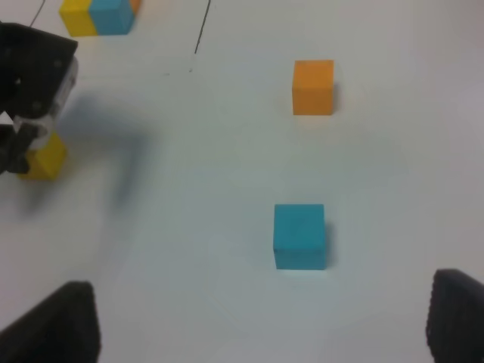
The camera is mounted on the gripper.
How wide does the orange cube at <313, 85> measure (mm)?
39mm
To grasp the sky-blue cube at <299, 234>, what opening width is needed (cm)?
3.9cm
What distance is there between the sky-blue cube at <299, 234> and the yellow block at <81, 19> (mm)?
419mm
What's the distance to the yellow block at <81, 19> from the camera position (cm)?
58.7cm
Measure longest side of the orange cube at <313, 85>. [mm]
55mm
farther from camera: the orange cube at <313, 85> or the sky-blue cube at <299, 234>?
the orange cube
